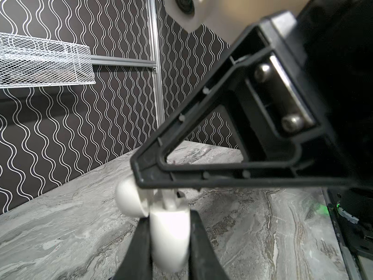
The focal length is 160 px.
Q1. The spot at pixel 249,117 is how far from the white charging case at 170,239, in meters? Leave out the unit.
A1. 0.063

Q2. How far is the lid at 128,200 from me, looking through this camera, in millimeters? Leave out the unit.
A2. 76

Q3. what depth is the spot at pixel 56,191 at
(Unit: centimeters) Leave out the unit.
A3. 47.7

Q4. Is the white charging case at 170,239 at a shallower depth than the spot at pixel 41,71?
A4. yes

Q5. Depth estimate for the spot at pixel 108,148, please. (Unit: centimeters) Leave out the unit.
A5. 69.2

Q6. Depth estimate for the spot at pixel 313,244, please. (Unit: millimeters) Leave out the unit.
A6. 325

